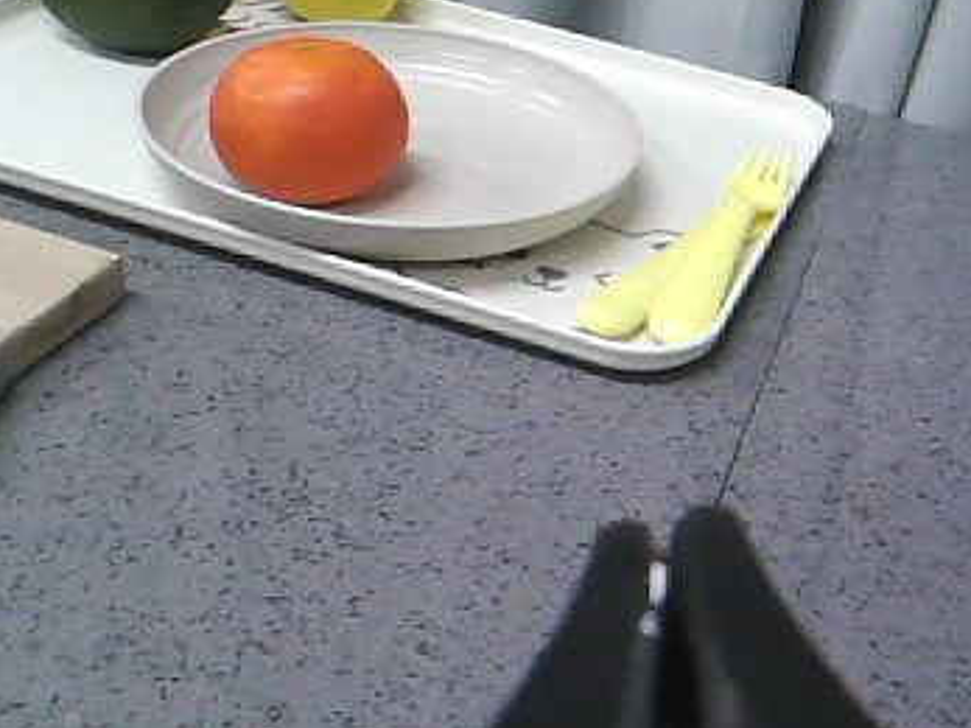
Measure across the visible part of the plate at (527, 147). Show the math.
Actual size ≈ 19.5 cm
Edge pixels: (146, 141), (639, 141)
Apparent size = 639 - 146 = 493 px
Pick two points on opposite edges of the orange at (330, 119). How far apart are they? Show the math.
Actual size ≈ 7.1 cm
Edge pixels: (208, 119), (407, 119)
Apparent size = 407 - 208 = 199 px
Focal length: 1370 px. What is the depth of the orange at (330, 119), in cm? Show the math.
Depth = focal length * actual size / apparent size = 1370 * 7.1 / 199 = 48.9 cm
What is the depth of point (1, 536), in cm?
36.5
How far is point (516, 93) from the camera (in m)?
0.65
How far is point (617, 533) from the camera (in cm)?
10.8
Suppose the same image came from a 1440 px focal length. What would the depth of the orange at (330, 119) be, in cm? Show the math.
Depth = focal length * actual size / apparent size = 1440 * 7.1 / 199 = 51.4 cm
